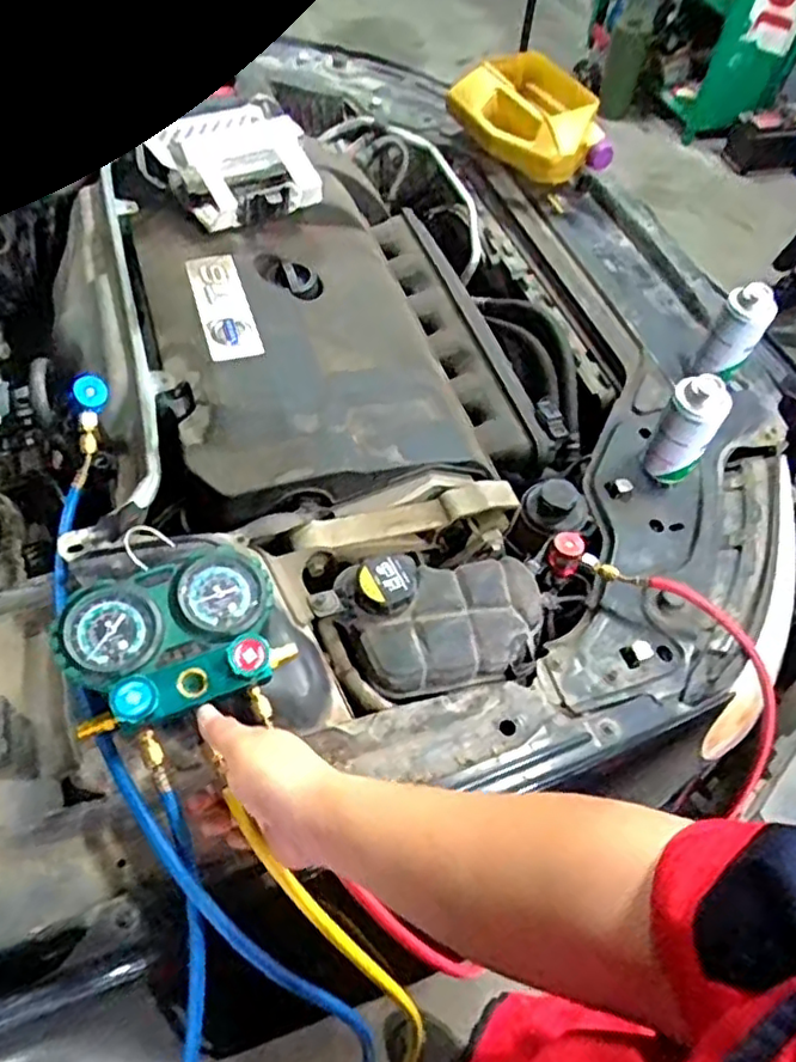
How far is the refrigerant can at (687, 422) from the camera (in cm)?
85.5
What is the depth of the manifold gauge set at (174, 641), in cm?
56.2
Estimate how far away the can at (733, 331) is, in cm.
99.0
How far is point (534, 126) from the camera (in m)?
1.244
